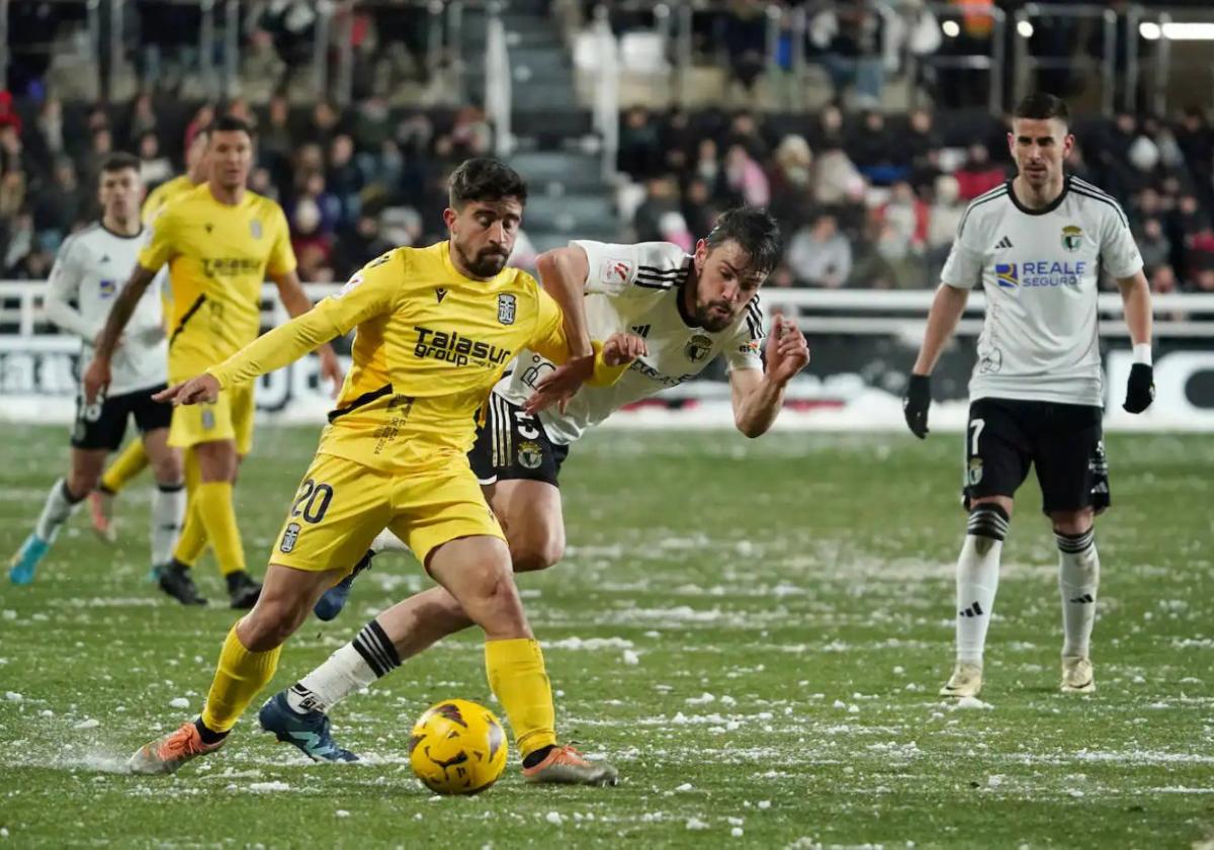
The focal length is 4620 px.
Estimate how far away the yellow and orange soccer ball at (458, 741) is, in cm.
1280.5
